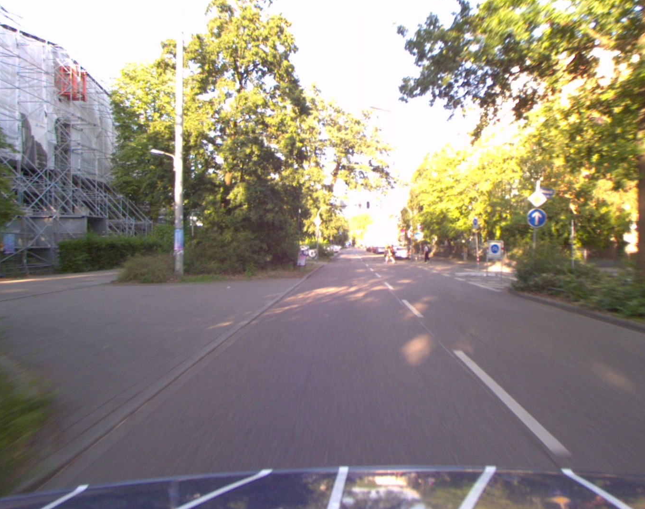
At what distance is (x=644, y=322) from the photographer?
7.65 meters

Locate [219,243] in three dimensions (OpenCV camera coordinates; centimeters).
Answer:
(-454, -53, 1995)

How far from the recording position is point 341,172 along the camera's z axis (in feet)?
167

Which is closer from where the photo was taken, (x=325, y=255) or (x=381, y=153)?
(x=325, y=255)

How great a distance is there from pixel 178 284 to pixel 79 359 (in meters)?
10.7

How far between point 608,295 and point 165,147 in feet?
55.5

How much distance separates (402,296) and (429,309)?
3000mm

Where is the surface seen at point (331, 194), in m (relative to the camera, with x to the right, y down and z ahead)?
(1.29, -7.06, 51.33)

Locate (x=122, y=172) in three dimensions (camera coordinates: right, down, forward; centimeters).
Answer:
(-1602, -665, 3605)

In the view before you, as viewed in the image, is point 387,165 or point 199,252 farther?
point 387,165

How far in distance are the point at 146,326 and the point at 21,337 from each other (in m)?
2.06

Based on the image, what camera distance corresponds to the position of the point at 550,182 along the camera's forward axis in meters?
28.8

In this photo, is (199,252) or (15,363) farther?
(199,252)

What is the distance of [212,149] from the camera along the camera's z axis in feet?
71.1

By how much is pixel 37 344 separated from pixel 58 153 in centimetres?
3607

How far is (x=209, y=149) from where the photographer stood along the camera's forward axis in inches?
785

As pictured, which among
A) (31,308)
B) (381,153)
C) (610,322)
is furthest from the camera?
(381,153)

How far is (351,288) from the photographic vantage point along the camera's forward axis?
16321mm

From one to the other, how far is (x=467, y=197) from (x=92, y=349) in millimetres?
34800

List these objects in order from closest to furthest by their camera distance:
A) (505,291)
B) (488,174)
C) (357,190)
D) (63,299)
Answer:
(63,299), (505,291), (488,174), (357,190)

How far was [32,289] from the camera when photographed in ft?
48.5

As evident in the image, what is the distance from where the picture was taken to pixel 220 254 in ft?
64.6

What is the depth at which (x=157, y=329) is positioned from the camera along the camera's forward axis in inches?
340
